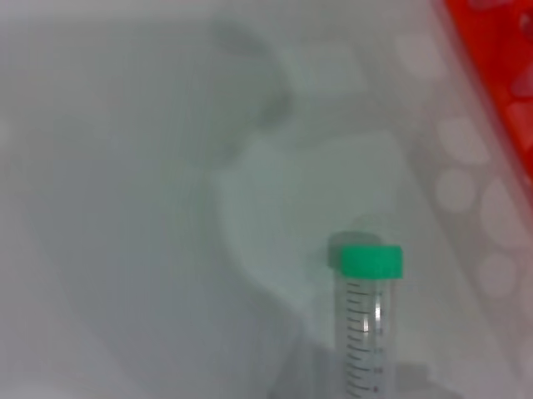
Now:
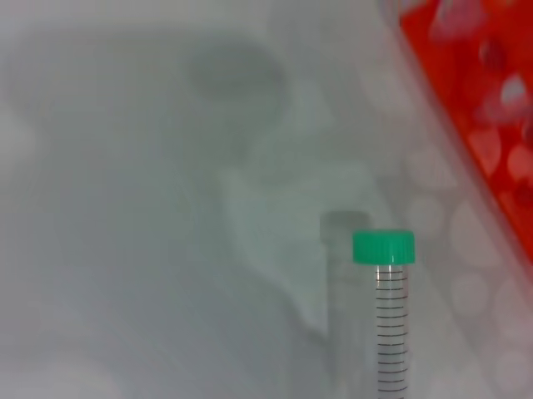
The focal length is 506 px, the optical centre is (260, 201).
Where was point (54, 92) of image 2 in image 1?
[61, 37]
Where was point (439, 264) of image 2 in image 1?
[467, 244]
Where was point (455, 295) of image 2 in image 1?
[482, 277]
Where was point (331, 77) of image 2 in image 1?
[362, 37]
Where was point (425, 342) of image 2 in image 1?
[450, 326]
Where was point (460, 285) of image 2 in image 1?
[488, 267]
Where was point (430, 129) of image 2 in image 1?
[463, 99]
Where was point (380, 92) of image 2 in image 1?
[412, 57]
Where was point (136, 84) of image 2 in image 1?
[152, 33]
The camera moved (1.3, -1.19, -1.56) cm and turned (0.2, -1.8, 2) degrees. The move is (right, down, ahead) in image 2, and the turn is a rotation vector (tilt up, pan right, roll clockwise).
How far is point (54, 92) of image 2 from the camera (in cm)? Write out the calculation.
In image 1: (61, 37)
Lens distortion: small
Corrected for the turn = (61, 37) rotated by (-0.2, 1.8, -2) degrees = (74, 48)
Parallax in y = 48 - 92 = -44 px
Pixels from centre = 48 - 201 = -153 px
Depth = (focal length × move down - pixels from centre × move ahead) / parallax = (506 × (-1.19) - (-153) × (-1.56)) / (-44) = (-602.14 - 238.68) / (-44) = -840.82 / (-44) = 19.1 cm
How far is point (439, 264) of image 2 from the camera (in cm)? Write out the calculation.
In image 1: (467, 244)
Lens distortion: small
Corrected for the turn = (467, 244) rotated by (-0.2, 1.8, -2) degrees = (487, 239)
Parallax in x = 487 - 439 = 48 px
Pixels from centre = 487 - 260 = 227 px
Depth = (focal length × move right - pixels from centre × move ahead) / parallax = (506 × 1.3 - 227 × (-1.56)) / 48 = (657.8 - (-354.12)) / 48 = 1011.92 / 48 = 21.1 cm
